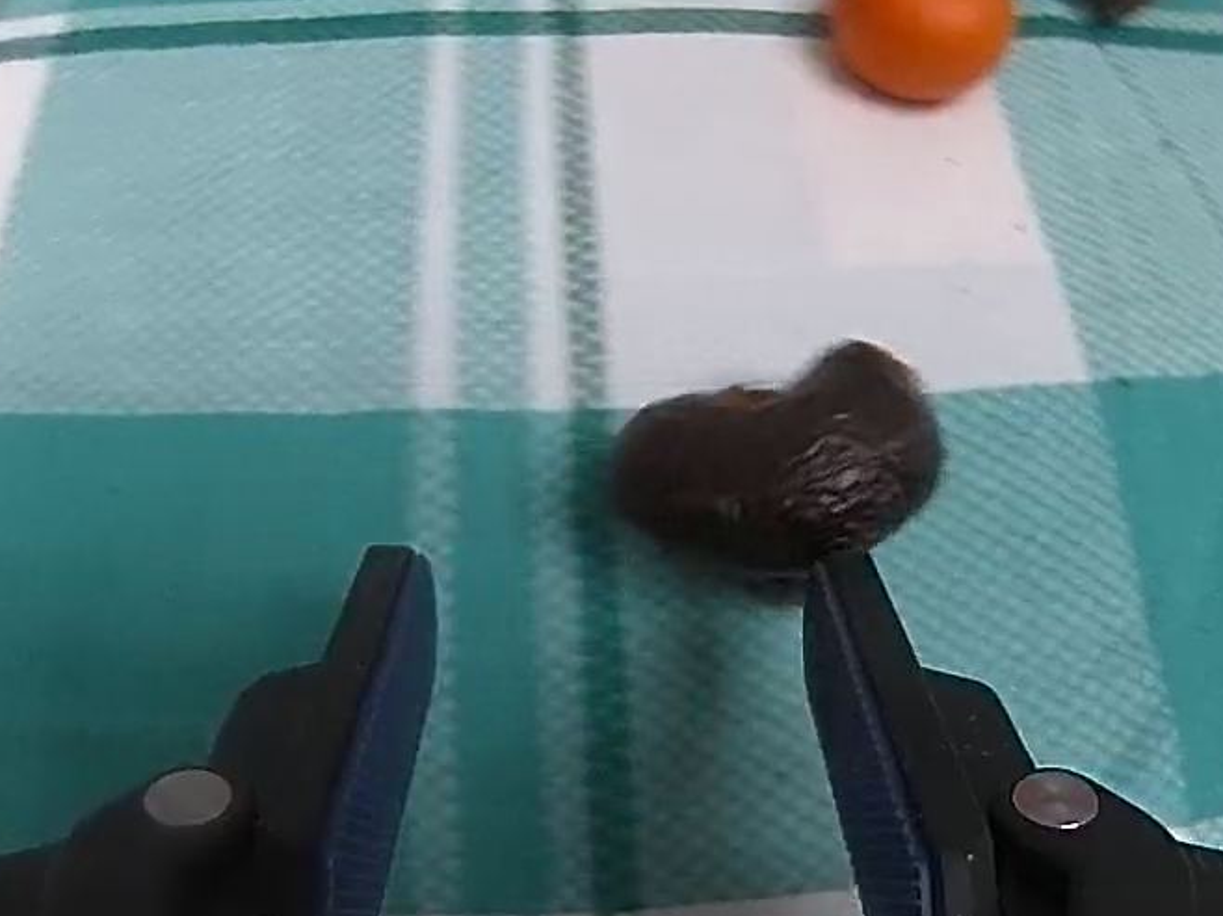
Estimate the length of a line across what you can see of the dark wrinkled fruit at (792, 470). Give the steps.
Real size ≈ 4.2 cm
Edge pixels: (628, 523), (940, 424)
Size in the image = √((940 - 628)² + (523 - 424)²) = 327 px
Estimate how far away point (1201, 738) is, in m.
0.14
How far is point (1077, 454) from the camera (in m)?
0.17
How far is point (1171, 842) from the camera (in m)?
0.07
